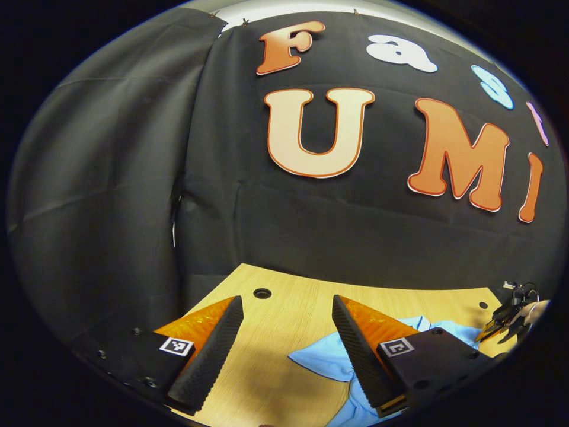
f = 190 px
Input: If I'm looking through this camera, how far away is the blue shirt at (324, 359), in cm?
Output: ~28.5 centimeters.
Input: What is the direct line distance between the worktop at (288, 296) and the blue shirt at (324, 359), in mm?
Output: ~254 millimeters.
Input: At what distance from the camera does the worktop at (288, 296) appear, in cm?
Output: ~51.8 centimeters.
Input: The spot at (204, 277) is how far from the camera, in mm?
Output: ~659 millimeters.
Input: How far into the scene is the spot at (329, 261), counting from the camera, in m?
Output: ~0.579 meters.
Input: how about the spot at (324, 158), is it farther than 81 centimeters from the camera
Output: Nope.
